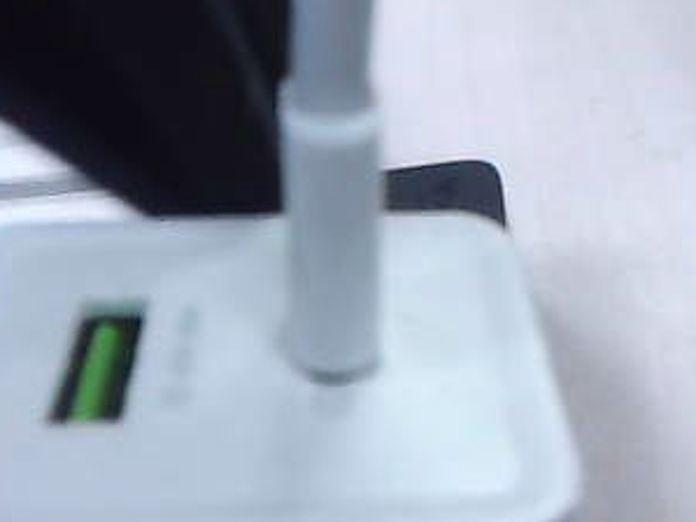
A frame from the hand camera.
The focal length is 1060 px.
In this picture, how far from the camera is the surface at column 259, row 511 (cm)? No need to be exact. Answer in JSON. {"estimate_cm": 7}
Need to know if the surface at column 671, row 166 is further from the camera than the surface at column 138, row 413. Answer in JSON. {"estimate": true}
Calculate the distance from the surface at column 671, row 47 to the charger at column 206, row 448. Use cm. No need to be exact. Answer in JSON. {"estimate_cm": 24}
